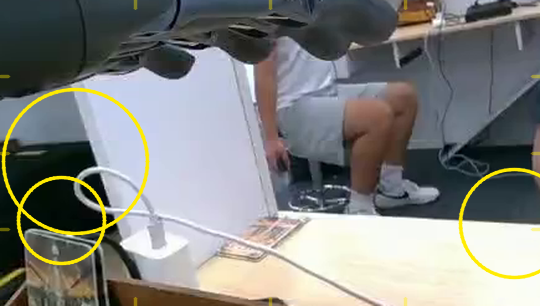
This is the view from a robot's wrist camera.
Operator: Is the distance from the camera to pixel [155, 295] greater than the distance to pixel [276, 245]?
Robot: nope
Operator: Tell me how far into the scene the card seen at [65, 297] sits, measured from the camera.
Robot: around 21.2 cm
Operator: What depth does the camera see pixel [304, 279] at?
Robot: around 44.2 cm
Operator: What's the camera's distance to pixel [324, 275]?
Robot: around 43.6 cm
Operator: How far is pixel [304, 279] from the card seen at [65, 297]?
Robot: around 26.0 cm
